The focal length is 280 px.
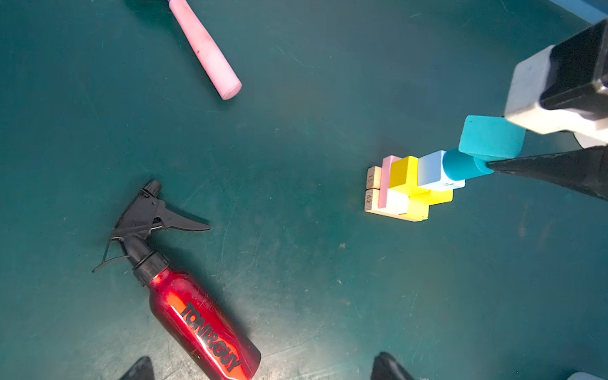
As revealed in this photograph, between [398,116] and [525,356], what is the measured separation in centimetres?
36.3

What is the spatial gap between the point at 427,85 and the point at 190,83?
0.325 m

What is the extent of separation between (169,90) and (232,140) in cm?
8.2

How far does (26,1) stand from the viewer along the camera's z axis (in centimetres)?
24.3

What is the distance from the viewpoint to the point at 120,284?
9.32 inches

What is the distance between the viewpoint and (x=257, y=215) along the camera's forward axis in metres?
0.304

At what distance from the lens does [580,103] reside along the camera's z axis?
144mm

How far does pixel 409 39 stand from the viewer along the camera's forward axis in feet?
1.422

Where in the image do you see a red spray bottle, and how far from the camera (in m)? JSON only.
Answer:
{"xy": [202, 330], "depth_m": 0.221}

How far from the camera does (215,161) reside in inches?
11.55

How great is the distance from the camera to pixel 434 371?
14.45 inches

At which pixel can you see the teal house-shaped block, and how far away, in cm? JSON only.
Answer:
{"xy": [489, 140], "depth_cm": 24.0}

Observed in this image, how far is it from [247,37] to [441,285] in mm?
378

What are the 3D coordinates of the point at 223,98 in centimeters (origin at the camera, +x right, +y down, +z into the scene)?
(-9.3, -9.4, 30.7)

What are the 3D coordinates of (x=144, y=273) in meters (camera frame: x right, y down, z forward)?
(-0.138, 0.067, 0.219)

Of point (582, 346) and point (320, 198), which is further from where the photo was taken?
point (582, 346)

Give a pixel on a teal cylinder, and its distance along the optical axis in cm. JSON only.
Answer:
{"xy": [462, 167], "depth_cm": 28.0}

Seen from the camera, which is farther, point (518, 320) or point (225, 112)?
point (518, 320)

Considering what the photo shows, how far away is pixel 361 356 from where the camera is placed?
0.329 m

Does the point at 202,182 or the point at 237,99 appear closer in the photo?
the point at 202,182
